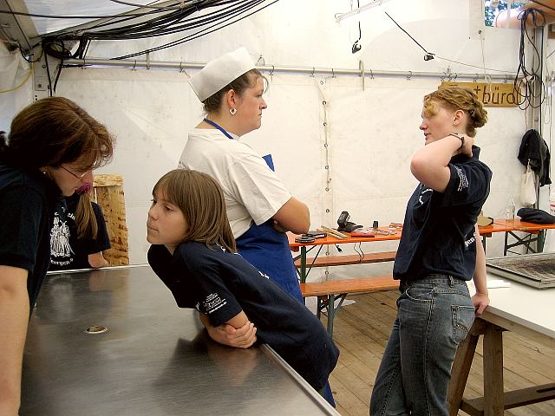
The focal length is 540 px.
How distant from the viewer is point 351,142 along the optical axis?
196 inches

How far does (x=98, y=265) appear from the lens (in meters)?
2.33

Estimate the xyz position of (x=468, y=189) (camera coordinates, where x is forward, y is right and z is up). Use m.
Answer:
(1.61, 0.57, 0.06)

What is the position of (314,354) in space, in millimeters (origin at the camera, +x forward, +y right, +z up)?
(1259, 86, -343)

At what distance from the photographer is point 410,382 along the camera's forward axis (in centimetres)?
179

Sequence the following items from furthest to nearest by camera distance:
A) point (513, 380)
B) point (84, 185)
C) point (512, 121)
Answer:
point (512, 121), point (513, 380), point (84, 185)

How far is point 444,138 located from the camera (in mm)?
1707

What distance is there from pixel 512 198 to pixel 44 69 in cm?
461

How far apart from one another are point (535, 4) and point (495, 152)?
1484 millimetres

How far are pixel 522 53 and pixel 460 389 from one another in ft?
14.7

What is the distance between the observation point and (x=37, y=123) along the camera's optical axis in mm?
912

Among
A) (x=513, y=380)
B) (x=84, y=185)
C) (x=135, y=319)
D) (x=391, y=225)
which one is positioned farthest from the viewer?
(x=391, y=225)

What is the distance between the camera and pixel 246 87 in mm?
1645

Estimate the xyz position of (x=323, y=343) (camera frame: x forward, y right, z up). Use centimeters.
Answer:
(127, 11, -32)

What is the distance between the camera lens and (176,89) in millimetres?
4426

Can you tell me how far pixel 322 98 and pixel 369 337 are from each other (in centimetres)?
216

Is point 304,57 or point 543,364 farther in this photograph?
point 304,57

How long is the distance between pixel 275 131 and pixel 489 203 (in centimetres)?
248

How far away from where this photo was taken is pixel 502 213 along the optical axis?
569 cm

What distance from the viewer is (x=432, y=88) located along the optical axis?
5.30m

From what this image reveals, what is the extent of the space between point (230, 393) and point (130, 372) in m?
0.22

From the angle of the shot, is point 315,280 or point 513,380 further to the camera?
point 315,280

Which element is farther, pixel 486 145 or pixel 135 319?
pixel 486 145
